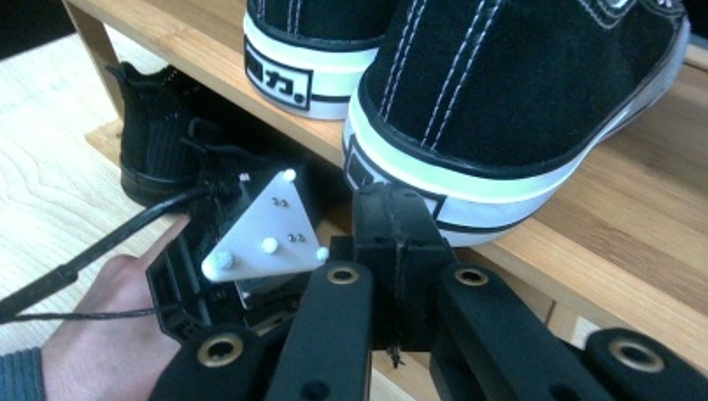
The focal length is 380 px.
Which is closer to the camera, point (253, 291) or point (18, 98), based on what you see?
point (253, 291)

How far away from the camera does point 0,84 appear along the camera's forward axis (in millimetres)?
405

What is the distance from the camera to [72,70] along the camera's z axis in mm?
433

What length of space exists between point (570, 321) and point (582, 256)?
0.747 ft

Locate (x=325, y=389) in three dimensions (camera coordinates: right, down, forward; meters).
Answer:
(-0.004, 0.025, 0.050)

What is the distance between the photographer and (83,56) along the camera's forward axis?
17.77 inches

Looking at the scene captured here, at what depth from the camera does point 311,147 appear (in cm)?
15.7

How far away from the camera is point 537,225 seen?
138mm

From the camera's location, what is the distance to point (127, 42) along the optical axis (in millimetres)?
480

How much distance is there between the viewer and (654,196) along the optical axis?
161 millimetres

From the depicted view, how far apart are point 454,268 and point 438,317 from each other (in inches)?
0.45

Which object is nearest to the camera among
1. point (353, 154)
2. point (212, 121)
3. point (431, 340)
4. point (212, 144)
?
point (431, 340)

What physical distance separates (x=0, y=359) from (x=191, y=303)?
0.346ft

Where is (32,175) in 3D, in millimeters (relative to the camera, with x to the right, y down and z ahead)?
(-296, -23, 341)

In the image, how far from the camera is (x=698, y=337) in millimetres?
119

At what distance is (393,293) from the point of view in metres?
0.083

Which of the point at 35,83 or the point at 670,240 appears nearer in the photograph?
the point at 670,240

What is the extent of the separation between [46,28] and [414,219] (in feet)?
1.961

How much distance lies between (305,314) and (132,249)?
1.004 feet

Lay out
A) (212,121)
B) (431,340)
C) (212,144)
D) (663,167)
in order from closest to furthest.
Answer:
(431,340)
(663,167)
(212,144)
(212,121)

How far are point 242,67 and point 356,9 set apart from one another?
0.066 m

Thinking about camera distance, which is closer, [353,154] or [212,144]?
[353,154]

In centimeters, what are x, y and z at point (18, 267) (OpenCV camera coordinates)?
(-26.2, 5.2, 29.0)
